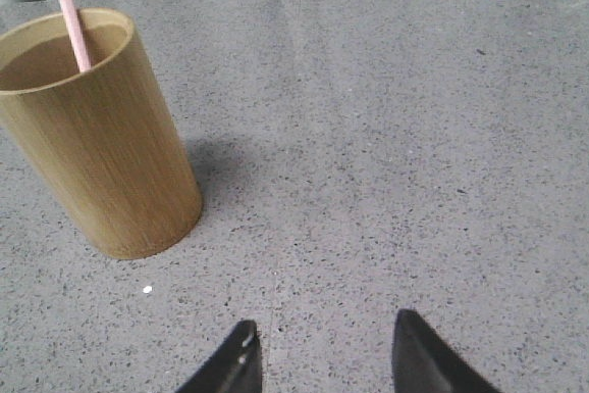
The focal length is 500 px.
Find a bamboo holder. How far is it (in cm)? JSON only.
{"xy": [96, 131], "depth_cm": 24.9}
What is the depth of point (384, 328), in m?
0.274
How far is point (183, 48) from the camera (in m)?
0.499
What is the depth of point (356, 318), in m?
0.280
